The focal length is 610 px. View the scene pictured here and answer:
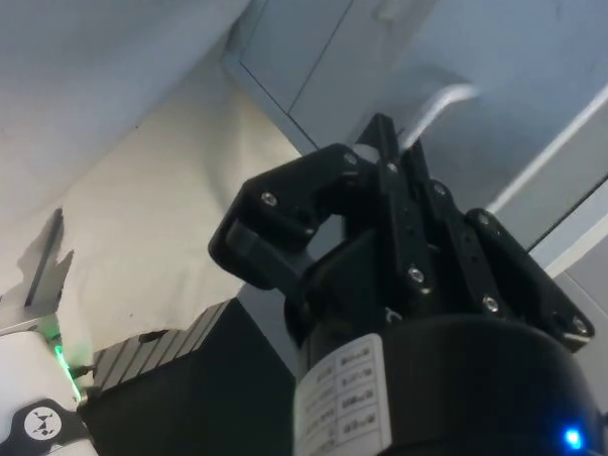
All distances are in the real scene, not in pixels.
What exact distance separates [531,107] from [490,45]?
51 mm

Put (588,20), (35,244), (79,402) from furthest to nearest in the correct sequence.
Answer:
(79,402) → (35,244) → (588,20)

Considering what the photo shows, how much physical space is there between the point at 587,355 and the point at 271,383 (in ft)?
2.24

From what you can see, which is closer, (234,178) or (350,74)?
(350,74)

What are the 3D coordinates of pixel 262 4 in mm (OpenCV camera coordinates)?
(-36, -197, 546)

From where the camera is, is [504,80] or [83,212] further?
[83,212]

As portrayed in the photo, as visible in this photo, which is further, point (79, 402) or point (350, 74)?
point (79, 402)

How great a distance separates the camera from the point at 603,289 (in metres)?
1.28

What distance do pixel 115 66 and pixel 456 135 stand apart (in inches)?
11.05

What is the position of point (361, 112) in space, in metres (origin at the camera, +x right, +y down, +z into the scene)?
(0.047, -0.094, 0.500)

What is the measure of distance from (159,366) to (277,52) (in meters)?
0.78

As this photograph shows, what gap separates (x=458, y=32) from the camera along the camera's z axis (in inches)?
16.98

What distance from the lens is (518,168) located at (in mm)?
418

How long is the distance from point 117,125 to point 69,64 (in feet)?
0.25

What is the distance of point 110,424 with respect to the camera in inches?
42.46

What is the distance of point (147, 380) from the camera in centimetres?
114.5

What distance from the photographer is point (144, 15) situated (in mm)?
494

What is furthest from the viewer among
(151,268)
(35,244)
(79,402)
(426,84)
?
(151,268)

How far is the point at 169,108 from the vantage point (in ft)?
1.96

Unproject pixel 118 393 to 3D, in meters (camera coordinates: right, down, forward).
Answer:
(-0.331, 0.296, 1.099)

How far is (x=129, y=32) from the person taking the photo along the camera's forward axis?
49.6cm

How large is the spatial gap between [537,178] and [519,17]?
105 millimetres

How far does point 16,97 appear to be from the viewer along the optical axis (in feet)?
1.56
